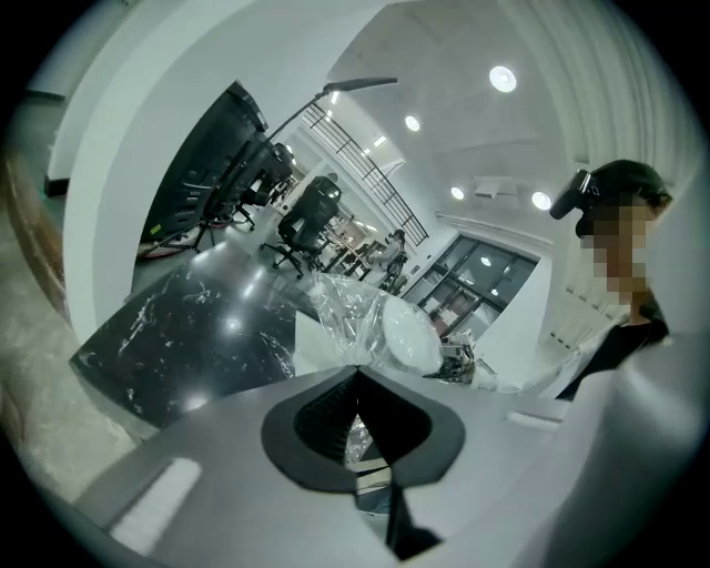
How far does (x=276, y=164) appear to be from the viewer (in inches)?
63.82

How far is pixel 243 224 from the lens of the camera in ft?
6.55

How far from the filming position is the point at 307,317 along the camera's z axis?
0.48 meters

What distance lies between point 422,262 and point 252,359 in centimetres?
678.9

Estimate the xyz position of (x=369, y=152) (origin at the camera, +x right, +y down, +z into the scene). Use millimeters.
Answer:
(567, -4800, 5193)

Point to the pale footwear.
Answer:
(407,333)

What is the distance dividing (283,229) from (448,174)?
5.94m

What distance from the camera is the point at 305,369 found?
0.30m

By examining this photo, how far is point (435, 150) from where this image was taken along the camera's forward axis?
4273 mm

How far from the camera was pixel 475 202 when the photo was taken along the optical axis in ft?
15.42

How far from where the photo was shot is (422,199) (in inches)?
241.35

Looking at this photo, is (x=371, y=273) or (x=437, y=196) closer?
(x=371, y=273)

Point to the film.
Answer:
(340, 317)

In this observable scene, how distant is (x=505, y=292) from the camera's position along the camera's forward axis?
3.98 m

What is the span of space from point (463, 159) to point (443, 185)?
1617 millimetres

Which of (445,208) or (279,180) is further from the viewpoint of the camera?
(445,208)

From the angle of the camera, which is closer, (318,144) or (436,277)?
(318,144)

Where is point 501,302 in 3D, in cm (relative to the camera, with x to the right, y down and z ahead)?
(429.7, 54.9, 393.7)

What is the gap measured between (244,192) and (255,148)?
579 millimetres
